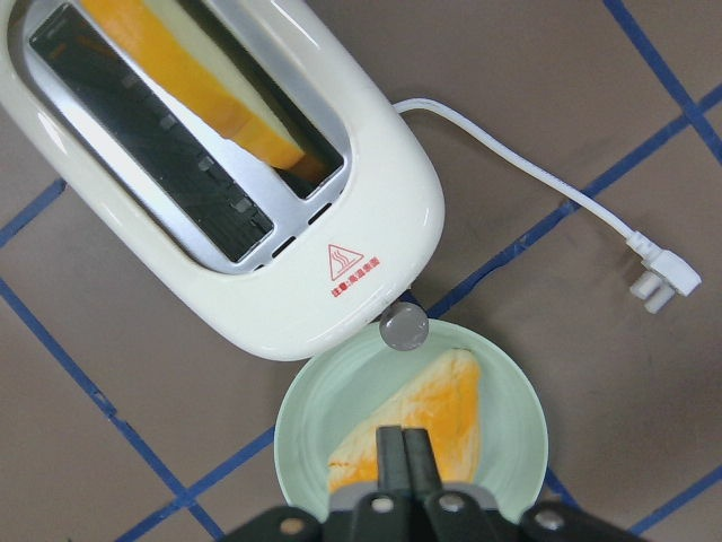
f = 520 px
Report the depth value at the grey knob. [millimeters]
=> ~255 mm
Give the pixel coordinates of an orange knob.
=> This photo doesn't show any orange knob.
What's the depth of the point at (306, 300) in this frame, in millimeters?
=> ~230 mm
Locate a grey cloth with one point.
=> No grey cloth in view, so I can't say.
